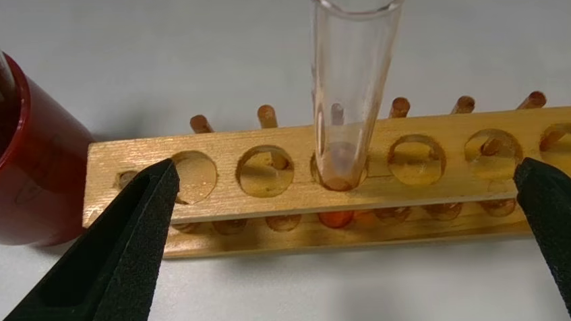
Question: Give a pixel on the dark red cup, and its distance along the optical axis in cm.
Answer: column 23, row 177, 19.2 cm

